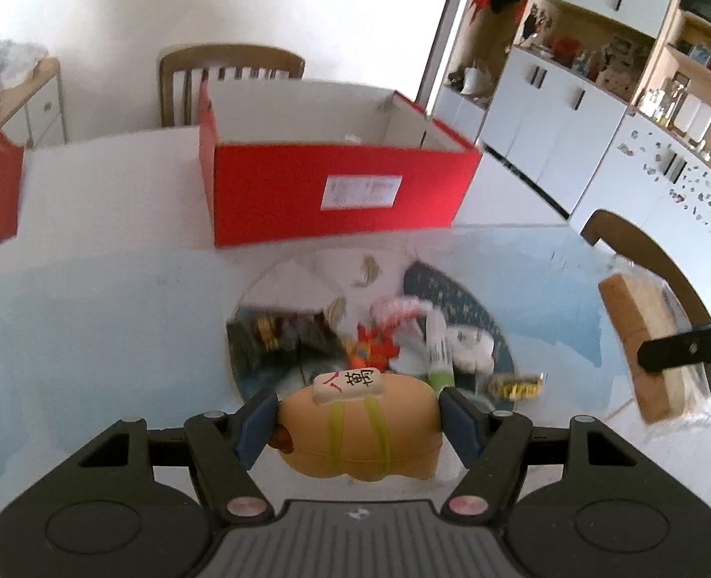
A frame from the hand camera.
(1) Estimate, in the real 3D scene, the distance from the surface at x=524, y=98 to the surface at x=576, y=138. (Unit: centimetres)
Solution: 48.9 cm.
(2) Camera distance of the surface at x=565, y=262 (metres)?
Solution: 0.463 m.
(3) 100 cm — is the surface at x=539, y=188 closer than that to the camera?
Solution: No.
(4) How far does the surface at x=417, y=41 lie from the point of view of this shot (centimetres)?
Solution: 113.4 cm.
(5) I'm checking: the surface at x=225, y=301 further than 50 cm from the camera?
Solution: No.
